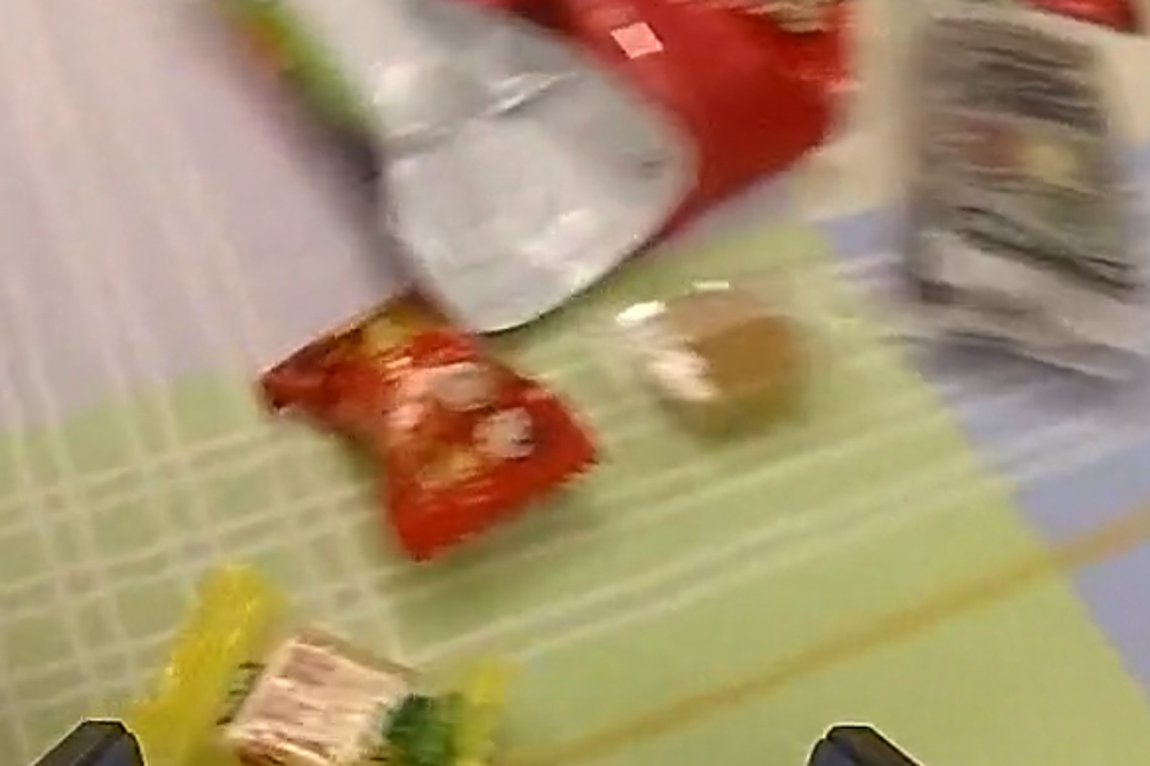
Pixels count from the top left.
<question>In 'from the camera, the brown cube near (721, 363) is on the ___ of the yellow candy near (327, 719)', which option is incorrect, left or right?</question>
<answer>left</answer>
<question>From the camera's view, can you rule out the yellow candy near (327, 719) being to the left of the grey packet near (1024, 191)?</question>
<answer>no</answer>
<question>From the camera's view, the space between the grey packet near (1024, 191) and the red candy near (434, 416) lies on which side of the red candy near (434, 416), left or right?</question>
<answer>right</answer>
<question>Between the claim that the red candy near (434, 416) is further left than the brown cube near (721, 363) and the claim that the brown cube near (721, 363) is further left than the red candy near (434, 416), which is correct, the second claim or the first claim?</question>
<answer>the first claim</answer>
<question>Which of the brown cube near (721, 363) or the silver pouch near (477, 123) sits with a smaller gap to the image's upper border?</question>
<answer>the silver pouch</answer>
